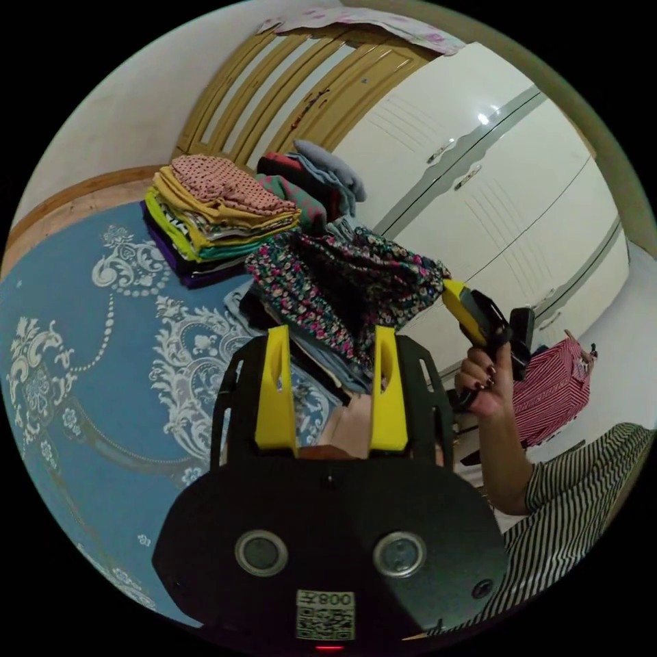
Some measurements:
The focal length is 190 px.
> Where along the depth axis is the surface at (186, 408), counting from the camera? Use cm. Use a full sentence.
The camera sees the surface at (186, 408) at a depth of 30.7 cm.
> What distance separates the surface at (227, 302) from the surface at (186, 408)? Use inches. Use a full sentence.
Measured point to point, the surface at (227, 302) and the surface at (186, 408) are 11.3 in apart.
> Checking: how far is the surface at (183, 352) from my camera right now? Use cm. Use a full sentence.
Measured from the camera, the surface at (183, 352) is 36.3 cm away.
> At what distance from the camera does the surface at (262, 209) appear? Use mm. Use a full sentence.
The surface at (262, 209) appears at a camera distance of 428 mm.
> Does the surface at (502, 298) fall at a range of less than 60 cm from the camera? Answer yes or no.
No
